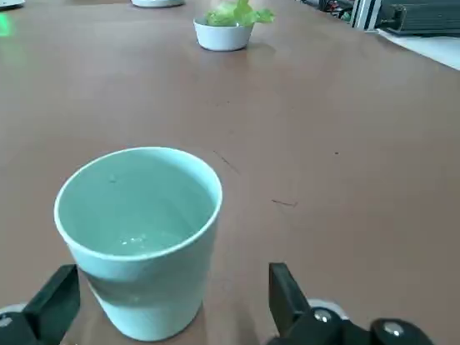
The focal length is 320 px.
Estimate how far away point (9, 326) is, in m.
0.097
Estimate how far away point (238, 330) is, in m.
0.176
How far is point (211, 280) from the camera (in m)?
0.203
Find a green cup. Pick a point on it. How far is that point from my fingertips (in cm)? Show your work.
Where the fingertips would meet: at (176, 265), depth ≈ 15.6 cm
Green cup: at (140, 233), depth ≈ 20.6 cm
Ahead = object depth - fingertip depth = 20.6 - 15.6 = 5.0 cm
Right of the fingertips ≈ -2.6 cm
Down from the fingertips ≈ -0.2 cm
Distance = √(ahead² + right² + down²) = √(5.0² + (-2.6)² + (-0.2)²) = 5.6 cm
